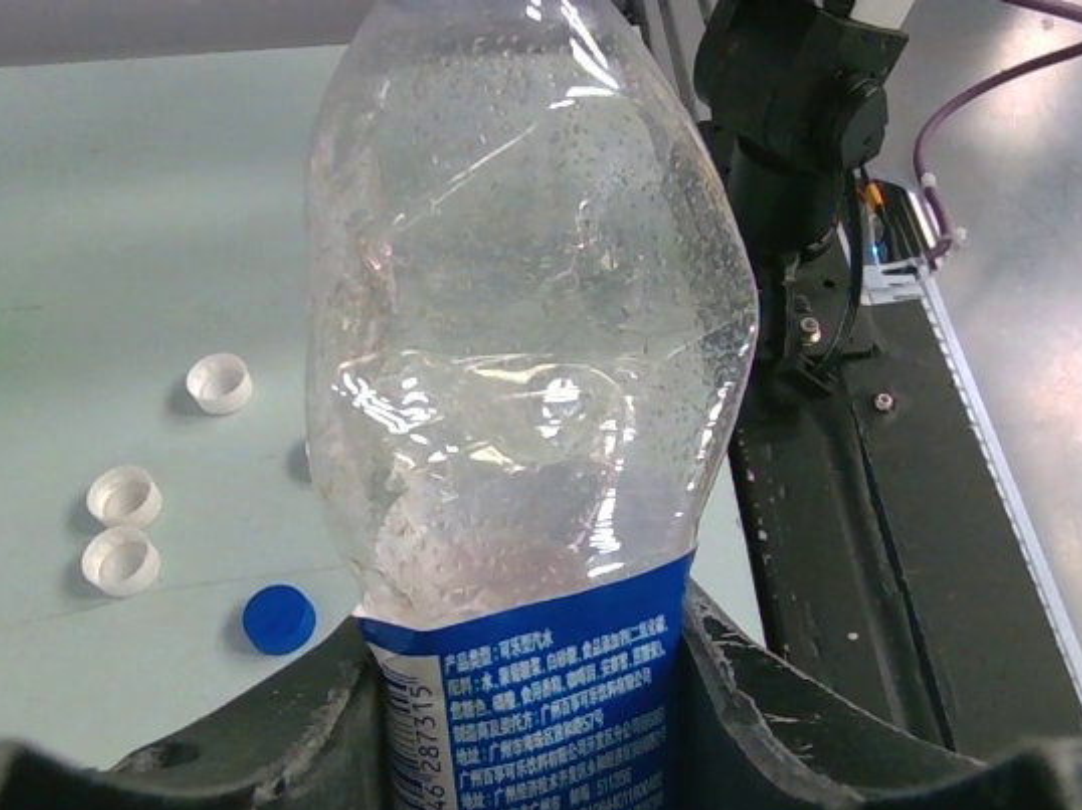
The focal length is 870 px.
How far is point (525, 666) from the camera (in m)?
0.098
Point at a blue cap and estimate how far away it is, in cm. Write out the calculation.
Position in the image: (280, 618)
Edges: (250, 638), (309, 599)
Size in the image = √((309 - 250)² + (638 - 599)²) = 71 px
Real size ≈ 3.0 cm
Distance from the camera = focal length × real size / size in the image = 870 × 3.0 / 71 = 36.8 cm
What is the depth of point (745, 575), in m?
0.399
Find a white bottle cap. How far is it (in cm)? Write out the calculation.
Position in the image: (119, 557)
Edges: (97, 586), (145, 538)
Size in the image = √((145 - 97)² + (586 - 538)²) = 68 px
Real size ≈ 3.0 cm
Distance from the camera = focal length × real size / size in the image = 870 × 3.0 / 68 = 38.4 cm
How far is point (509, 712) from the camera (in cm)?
9.9
